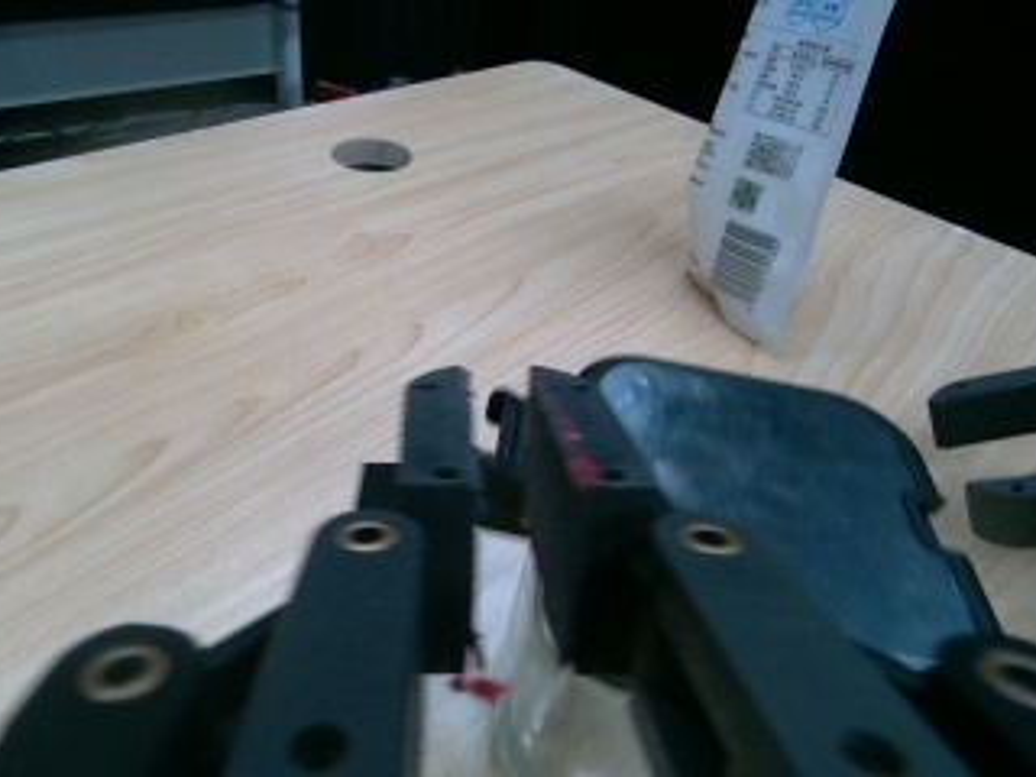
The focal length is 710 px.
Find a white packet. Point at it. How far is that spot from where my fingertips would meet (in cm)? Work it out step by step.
Where the fingertips would meet: pixel (488, 435), depth ≈ 11.4 cm
White packet: pixel (810, 40), depth ≈ 26.8 cm
Ahead = object depth - fingertip depth = 26.8 - 11.4 = 15.4 cm
Right of the fingertips ≈ 13.7 cm
Down from the fingertips ≈ -14.2 cm
Straight-line distance = sqrt(ahead^2 + right^2 + down^2) = sqrt(15.4^2 + 13.7^2 + (-14.2)^2) = 25.0 cm
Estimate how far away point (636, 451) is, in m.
0.082
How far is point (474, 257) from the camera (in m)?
0.354
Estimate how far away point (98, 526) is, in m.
0.217
